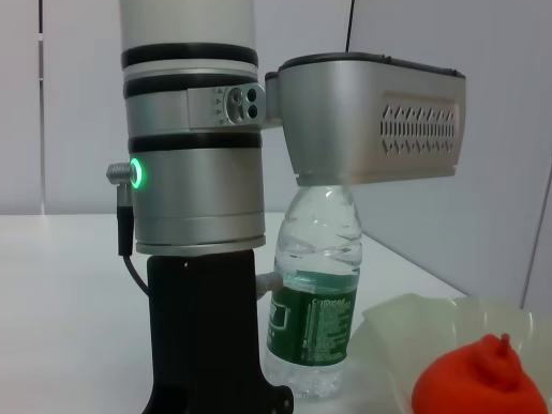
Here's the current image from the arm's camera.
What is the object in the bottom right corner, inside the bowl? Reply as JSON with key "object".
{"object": "red-orange rounded item with a small nub on top"}
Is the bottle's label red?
No, the bottle's label is green.
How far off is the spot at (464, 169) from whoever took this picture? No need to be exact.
696 millimetres
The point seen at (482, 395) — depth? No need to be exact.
385 millimetres
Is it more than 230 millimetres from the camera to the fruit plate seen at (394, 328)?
yes
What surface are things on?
A white tabletop
